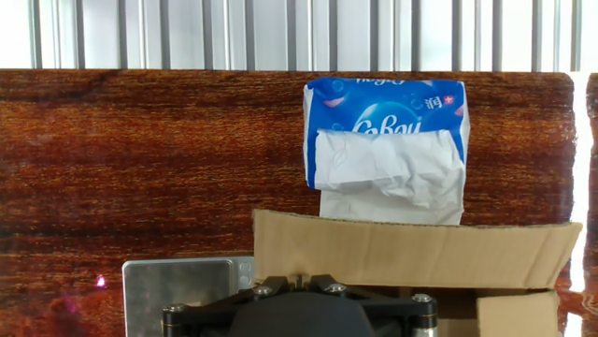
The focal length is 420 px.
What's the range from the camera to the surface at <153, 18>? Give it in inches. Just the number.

16.0

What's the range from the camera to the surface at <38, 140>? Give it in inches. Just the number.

16.0

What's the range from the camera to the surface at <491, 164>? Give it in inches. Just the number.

16.8

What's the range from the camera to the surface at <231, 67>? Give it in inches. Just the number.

16.2

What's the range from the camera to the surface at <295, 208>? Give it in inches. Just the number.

16.6

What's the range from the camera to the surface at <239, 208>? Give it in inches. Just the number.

16.5

